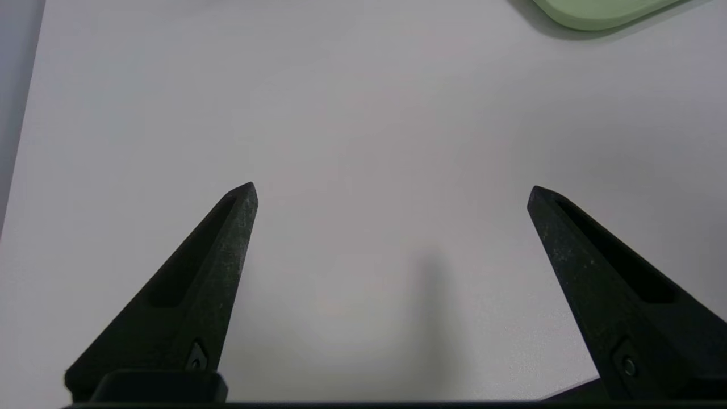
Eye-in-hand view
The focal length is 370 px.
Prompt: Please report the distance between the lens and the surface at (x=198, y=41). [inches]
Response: 13.0 inches

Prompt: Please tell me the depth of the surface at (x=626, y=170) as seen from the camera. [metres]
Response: 0.194 metres

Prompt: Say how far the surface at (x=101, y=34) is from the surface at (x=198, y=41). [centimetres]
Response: 12.6 centimetres

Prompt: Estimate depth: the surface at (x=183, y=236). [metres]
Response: 0.239 metres

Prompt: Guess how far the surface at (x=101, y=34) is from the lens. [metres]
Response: 0.369 metres

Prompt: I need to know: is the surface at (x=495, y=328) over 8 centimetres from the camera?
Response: yes

